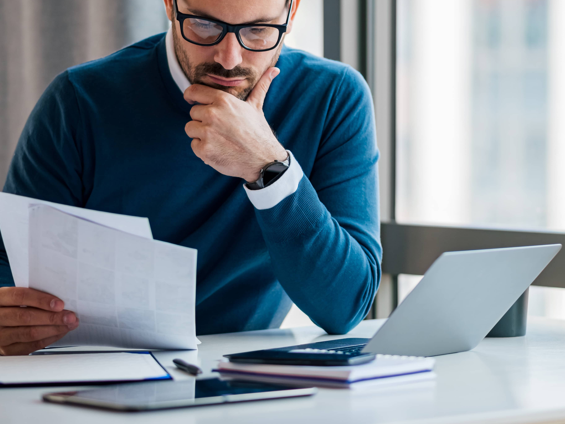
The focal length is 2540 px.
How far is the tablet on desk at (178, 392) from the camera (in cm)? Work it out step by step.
Opposite edges: (44, 399), (314, 389)
True size across the view ≈ 28.1 cm
Size in the image = √((314 - 44)² + (399 - 389)²) = 270 px
Depth = focal length × true size / size in the image = 2540 × 28.1 / 270 = 264.3 cm
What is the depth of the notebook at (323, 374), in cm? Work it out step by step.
Opposite edges: (219, 376), (432, 369)
True size across the view ≈ 22.6 cm
Size in the image = √((432 - 219)² + (376 - 369)²) = 213 px
Depth = focal length × true size / size in the image = 2540 × 22.6 / 213 = 269.5 cm
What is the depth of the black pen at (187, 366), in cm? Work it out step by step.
Opposite edges: (172, 360), (202, 372)
True size across the view ≈ 3.5 cm
Size in the image = √((202 - 172)² + (372 - 360)²) = 32 px
Depth = focal length × true size / size in the image = 2540 × 3.5 / 32 = 277.8 cm
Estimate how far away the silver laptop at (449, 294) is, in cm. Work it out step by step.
Opposite edges: (364, 350), (559, 245)
True size across the view ≈ 24.4 cm
Size in the image = √((559 - 364)² + (350 - 245)²) = 221 px
Depth = focal length × true size / size in the image = 2540 × 24.4 / 221 = 280.4 cm
